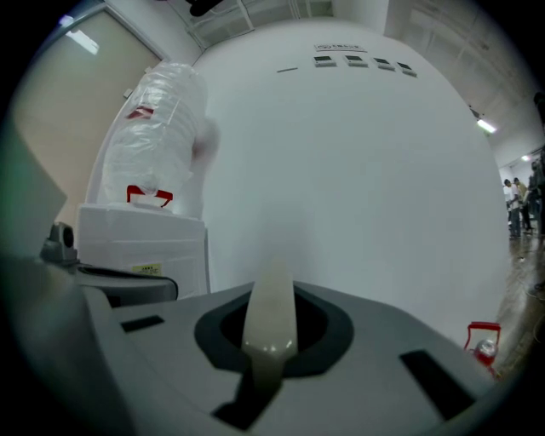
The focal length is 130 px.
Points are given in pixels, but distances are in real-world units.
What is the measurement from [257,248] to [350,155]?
302 millimetres

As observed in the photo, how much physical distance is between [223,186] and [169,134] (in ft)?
0.63

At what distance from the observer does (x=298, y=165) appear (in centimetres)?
28.3

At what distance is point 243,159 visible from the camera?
0.33 m

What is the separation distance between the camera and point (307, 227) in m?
0.26

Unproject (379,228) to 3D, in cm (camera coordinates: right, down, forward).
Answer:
(21.5, 2.4, 22.2)

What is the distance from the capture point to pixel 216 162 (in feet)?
1.16

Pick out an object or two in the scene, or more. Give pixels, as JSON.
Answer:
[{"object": "bottle", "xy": [485, 347]}, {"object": "handle", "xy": [271, 328]}]

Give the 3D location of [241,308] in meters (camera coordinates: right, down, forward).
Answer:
(-0.018, 0.050, 0.060)

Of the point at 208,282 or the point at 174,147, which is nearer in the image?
the point at 174,147

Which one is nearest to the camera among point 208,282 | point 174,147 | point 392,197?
point 392,197

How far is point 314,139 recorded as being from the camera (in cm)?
28.0

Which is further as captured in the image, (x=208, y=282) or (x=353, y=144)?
(x=208, y=282)

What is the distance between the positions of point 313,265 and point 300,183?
17.8 centimetres

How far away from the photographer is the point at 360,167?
0.24 metres

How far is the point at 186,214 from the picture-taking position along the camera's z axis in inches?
14.29

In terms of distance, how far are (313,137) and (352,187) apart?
0.507 feet

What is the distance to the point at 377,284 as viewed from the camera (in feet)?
0.68
